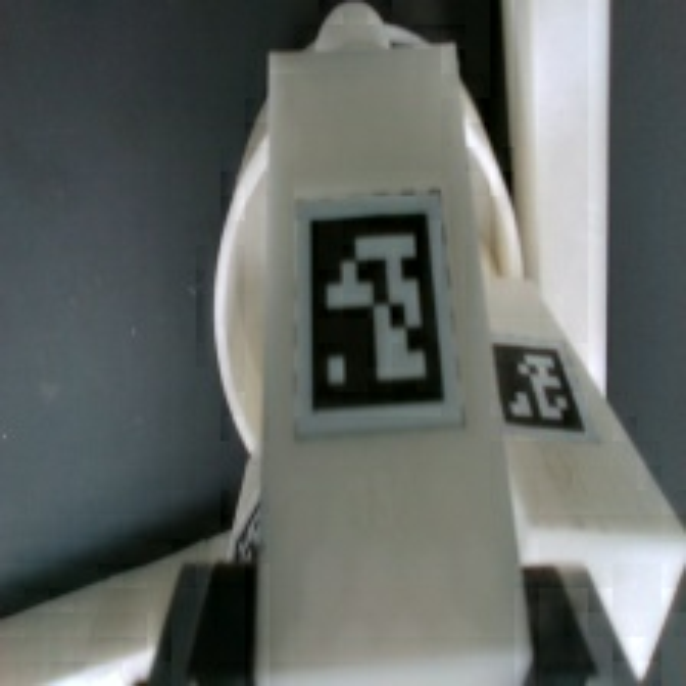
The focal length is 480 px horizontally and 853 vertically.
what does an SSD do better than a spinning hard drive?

It reads and writes data much faster because it has no moving parts.

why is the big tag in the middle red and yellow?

It isn't, the tag is black and white.

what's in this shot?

A close wrist-camera view of pale, off-white parts with black-and-white square-patterned tags, over a round white piece on a dark grey surface.

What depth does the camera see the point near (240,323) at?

17.2 centimeters

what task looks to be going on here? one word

Assembly

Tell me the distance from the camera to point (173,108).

16.7 centimeters

